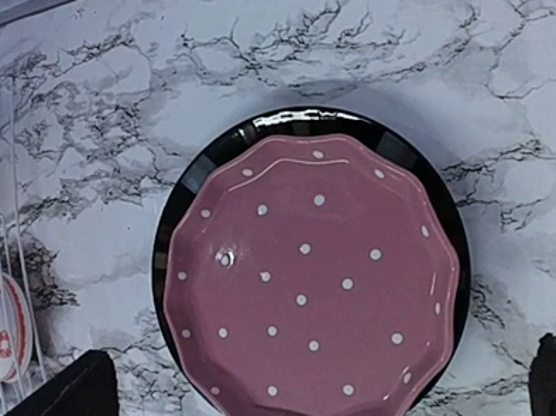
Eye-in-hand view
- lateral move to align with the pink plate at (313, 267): 0.3 cm left
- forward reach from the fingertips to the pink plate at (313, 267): 16.5 cm
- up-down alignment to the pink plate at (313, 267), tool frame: 11.5 cm down
